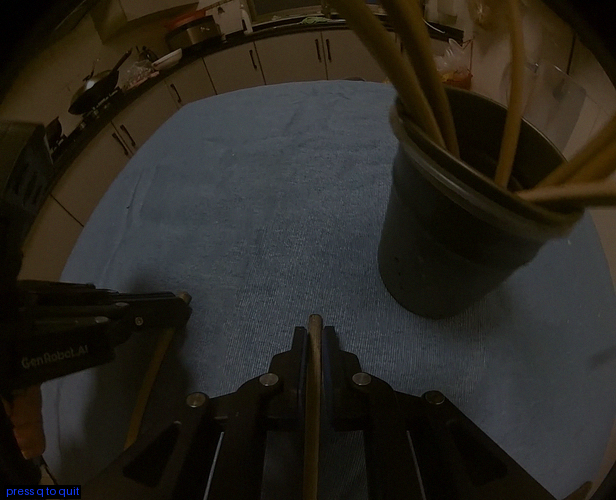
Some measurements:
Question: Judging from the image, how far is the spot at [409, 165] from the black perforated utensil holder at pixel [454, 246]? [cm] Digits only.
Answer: 3.0

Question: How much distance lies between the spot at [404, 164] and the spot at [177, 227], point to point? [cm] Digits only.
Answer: 18.0

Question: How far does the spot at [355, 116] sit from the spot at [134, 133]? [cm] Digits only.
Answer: 104.0

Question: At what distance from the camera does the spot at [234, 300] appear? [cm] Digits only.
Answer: 14.0

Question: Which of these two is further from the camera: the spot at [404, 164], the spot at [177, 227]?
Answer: spot at [177, 227]

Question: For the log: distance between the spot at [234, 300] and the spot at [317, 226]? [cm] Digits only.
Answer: 7.3

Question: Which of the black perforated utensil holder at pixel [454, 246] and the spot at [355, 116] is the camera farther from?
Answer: spot at [355, 116]

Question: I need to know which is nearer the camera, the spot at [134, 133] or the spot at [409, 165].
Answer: spot at [409, 165]

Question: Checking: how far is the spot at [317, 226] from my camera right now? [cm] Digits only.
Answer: 15.7

